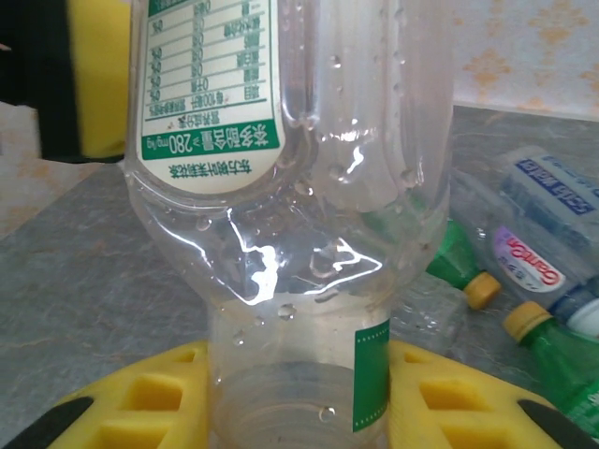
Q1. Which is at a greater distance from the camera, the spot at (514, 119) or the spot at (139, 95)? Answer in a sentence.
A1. Comparing the spot at (139, 95) and the spot at (514, 119), the more distant object is the spot at (514, 119).

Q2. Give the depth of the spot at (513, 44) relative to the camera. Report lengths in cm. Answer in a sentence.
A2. The range from the camera to the spot at (513, 44) is 47.9 centimetres.

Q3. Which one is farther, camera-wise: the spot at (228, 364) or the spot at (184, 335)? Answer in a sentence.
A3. Between the spot at (228, 364) and the spot at (184, 335), the greater distance from the camera belongs to the spot at (184, 335).

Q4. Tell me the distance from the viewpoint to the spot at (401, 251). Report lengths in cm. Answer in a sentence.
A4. From where the picture was taken, the spot at (401, 251) is about 7.2 centimetres away.

